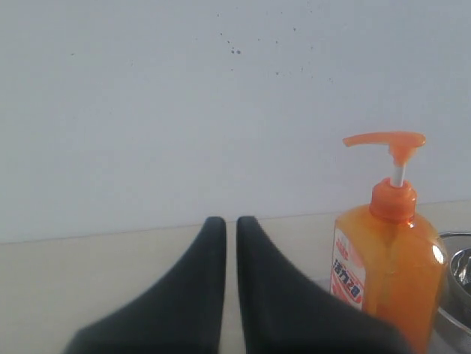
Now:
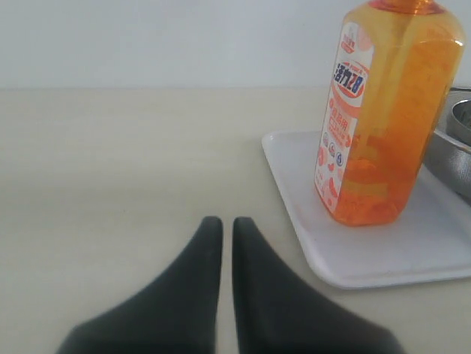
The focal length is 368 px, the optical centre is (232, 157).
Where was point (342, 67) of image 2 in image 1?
[340, 264]
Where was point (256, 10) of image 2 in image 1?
[259, 155]
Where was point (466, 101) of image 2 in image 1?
[460, 251]
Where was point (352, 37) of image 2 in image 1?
[345, 247]
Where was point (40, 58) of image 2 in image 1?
[63, 208]
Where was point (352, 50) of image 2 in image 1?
[346, 258]
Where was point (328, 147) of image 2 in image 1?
hidden
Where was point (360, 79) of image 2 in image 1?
[357, 289]
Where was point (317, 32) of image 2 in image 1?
[316, 169]
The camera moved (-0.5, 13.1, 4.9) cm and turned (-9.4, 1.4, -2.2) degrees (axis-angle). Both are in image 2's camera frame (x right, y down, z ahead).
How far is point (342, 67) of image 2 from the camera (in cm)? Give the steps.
In image 1: (340, 264)
Lens distortion: small
Without the rotation = (340, 264) rotated by (9.4, -1.4, 2.2) degrees = (324, 204)
Parallax in y = 204 - 67 = 137 px
Pixels from centre = 204 - 157 = 47 px
Depth = (focal length × move down - pixels from centre × move ahead) / parallax = (368 × 13.1 - 47 × 4.9) / 137 = (4820.8 - 230.3) / 137 = 4590.5 / 137 = 33.5 cm
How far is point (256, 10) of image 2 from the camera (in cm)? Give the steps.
In image 1: (259, 155)
Lens distortion: small
Without the rotation = (259, 155) rotated by (9.4, -1.4, 2.2) degrees = (252, 95)
Parallax in y = 95 - 10 = 85 px
Pixels from centre = 95 - 157 = -62 px
Depth = (focal length × move down - pixels from centre × move ahead) / parallax = (368 × 13.1 - (-62) × 4.9) / 85 = (4820.8 - (-303.8)) / 85 = 5124.6 / 85 = 60.3 cm
